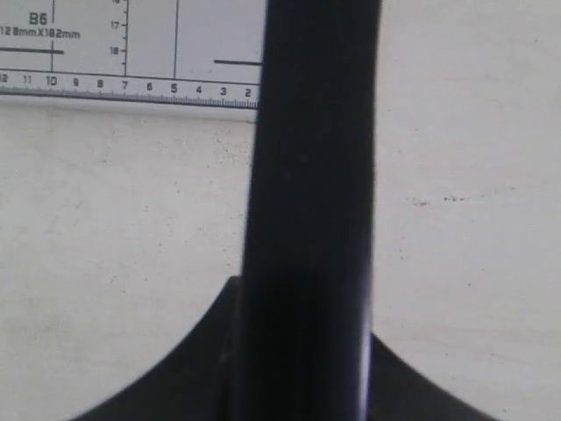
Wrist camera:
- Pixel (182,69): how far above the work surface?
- 3.8 centimetres
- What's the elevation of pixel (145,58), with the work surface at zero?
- 3.8 centimetres
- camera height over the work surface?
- 21.4 centimetres
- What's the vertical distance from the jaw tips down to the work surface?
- 9.8 centimetres
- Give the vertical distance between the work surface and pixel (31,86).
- 3.8 centimetres
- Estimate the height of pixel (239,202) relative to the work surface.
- 0.0 centimetres
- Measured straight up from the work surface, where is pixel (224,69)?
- 3.8 centimetres
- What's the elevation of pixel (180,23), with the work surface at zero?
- 3.8 centimetres
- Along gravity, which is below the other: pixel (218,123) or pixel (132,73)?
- pixel (218,123)
